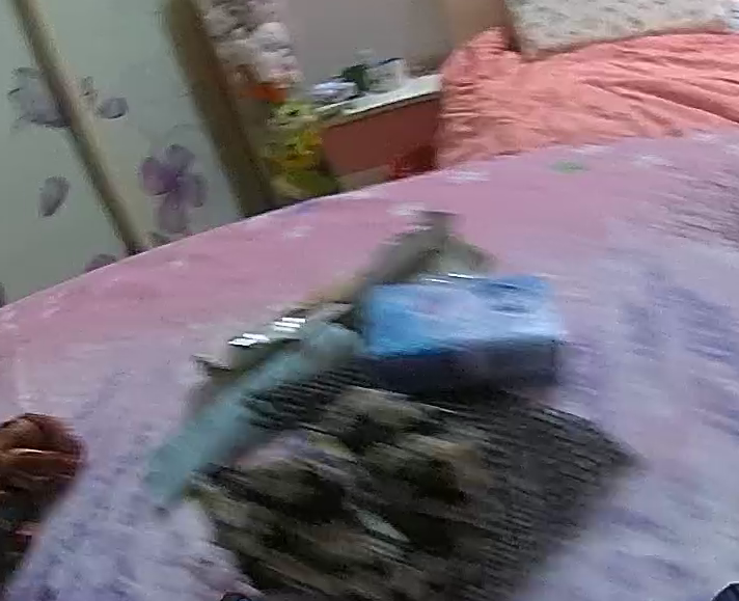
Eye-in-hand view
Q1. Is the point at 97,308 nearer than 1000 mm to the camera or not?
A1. yes

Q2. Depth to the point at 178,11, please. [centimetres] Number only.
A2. 205.7

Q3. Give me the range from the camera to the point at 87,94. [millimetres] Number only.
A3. 1555

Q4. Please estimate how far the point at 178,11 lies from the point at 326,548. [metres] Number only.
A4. 2.308

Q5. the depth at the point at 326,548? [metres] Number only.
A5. 0.154

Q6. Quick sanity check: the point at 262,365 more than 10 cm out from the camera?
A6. yes

